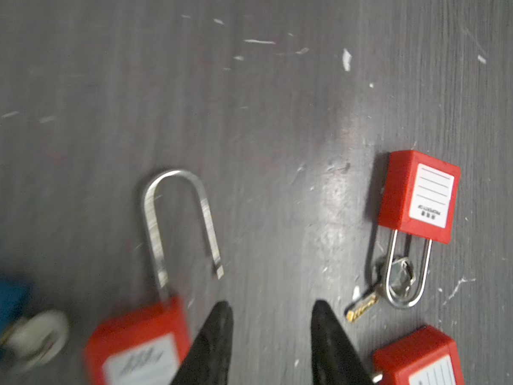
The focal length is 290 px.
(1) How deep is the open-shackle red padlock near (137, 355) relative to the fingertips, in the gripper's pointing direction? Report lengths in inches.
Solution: 0.5 in.
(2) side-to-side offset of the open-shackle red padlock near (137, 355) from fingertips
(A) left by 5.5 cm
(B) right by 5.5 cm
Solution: A
